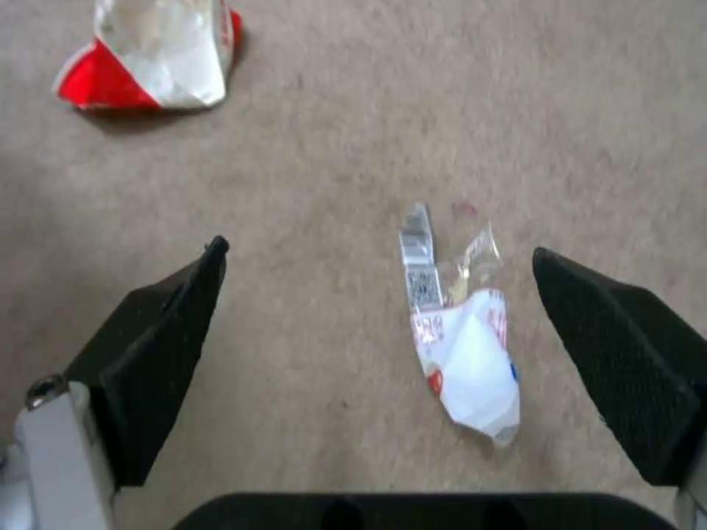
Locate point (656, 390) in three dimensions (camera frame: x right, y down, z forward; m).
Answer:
(0.063, 0.019, 0.075)

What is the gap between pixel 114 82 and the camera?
10.65 inches

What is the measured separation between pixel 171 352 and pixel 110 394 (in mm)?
20

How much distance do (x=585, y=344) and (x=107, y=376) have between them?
115 mm

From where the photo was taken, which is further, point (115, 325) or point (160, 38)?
point (160, 38)

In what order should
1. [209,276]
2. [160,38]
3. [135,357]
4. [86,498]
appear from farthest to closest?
[160,38], [209,276], [135,357], [86,498]

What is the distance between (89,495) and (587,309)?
0.11 metres

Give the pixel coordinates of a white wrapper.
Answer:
[465, 345]

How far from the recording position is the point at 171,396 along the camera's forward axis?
0.301 ft

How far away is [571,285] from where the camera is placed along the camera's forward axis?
103 millimetres

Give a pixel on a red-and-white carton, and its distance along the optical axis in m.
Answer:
[158,54], 0.276 m

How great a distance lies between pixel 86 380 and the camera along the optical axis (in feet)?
0.23

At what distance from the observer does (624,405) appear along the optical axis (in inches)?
3.32

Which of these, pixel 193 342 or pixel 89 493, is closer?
pixel 89 493

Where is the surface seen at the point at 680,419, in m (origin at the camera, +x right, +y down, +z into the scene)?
(0.063, 0.022, 0.070)

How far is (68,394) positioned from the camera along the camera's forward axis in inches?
2.68

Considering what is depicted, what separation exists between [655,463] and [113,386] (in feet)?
0.37

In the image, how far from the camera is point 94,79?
0.885ft

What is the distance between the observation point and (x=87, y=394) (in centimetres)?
7.0
